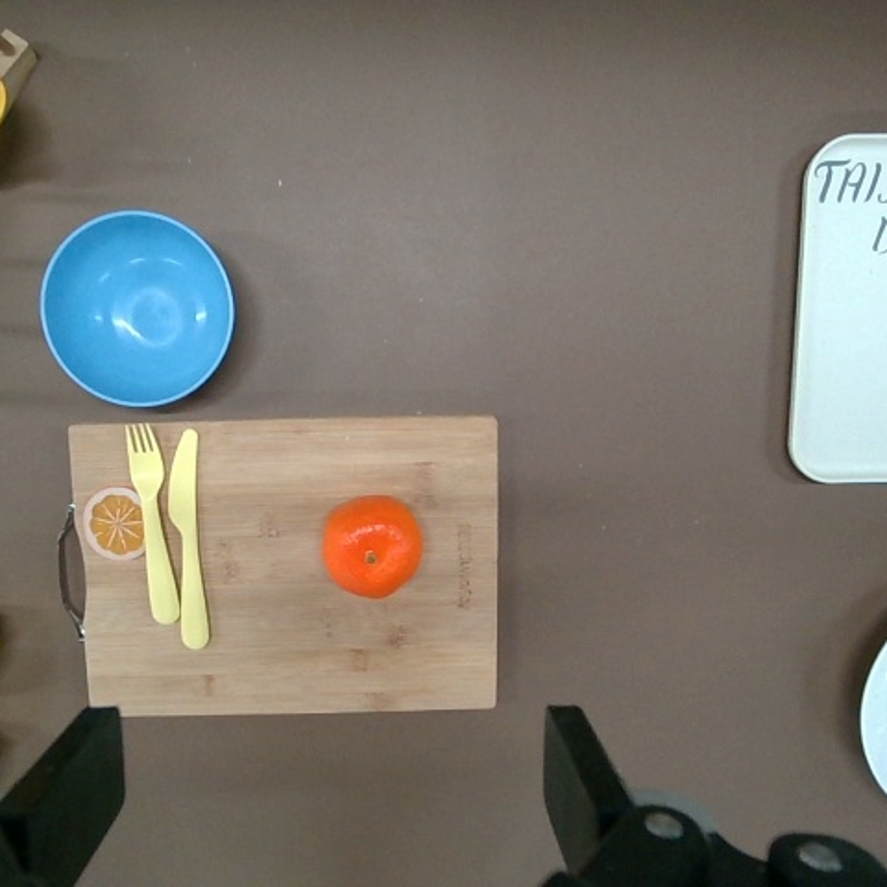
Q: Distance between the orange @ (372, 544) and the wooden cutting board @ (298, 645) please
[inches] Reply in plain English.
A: Close to 5.1 inches.
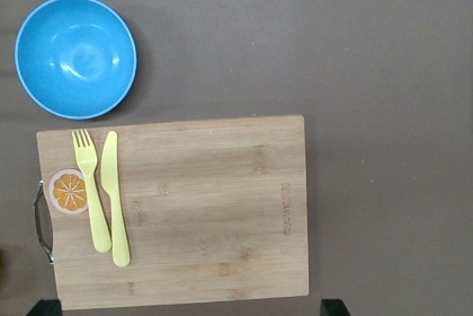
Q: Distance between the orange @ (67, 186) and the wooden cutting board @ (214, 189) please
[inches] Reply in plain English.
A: Close to 7.2 inches.
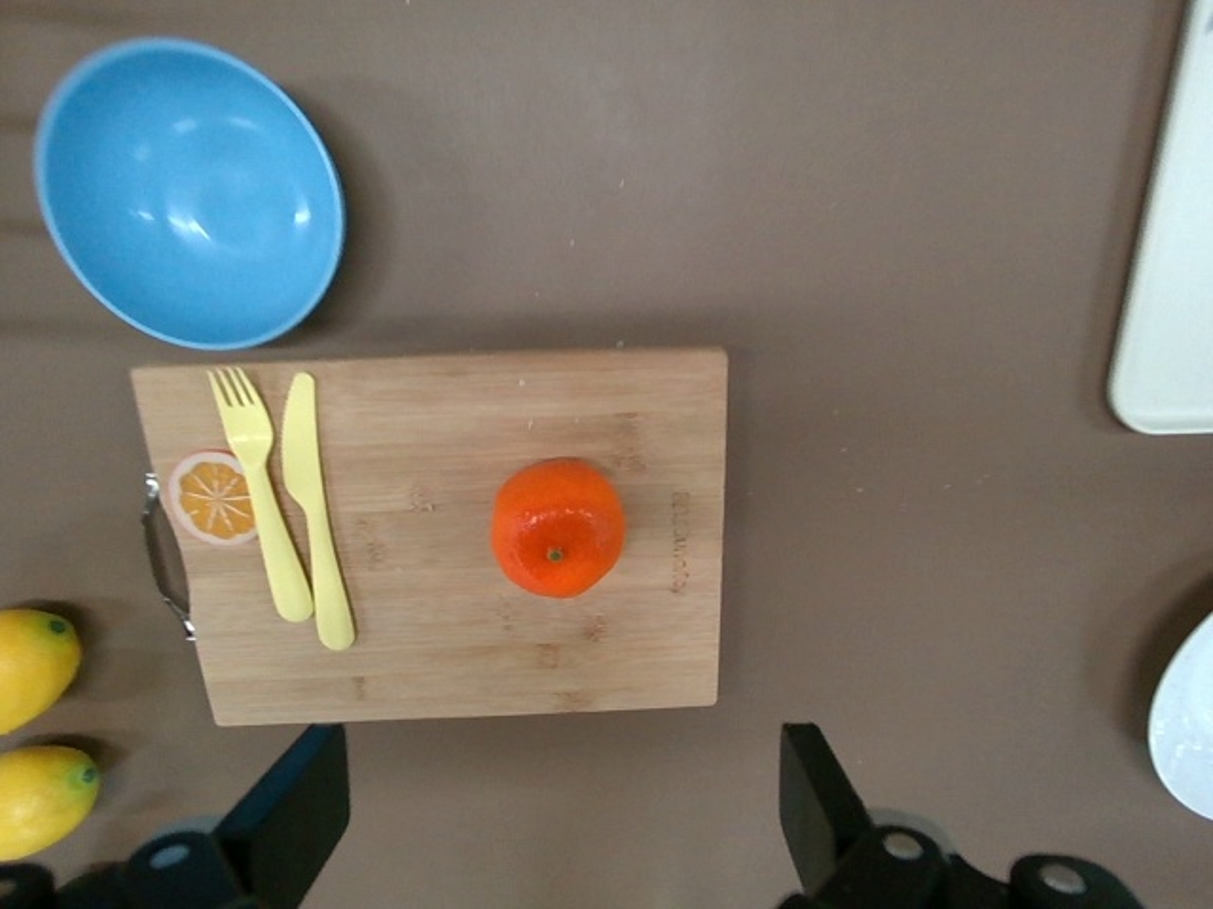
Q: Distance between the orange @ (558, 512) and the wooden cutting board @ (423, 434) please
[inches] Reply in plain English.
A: Close to 3.9 inches.
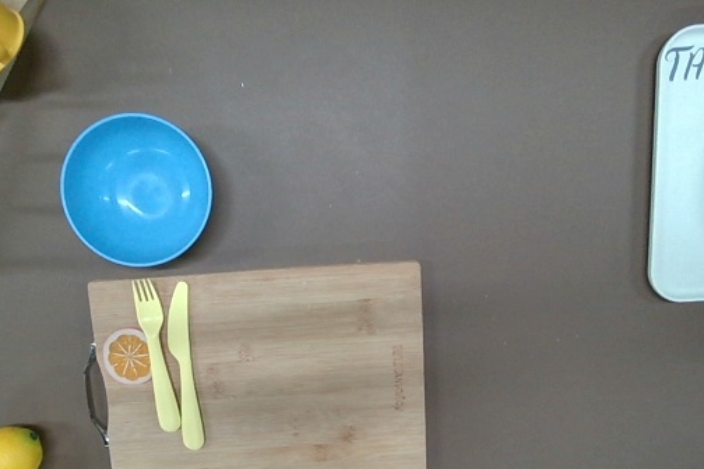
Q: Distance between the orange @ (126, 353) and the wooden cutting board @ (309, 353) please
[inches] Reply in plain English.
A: Close to 7.2 inches.
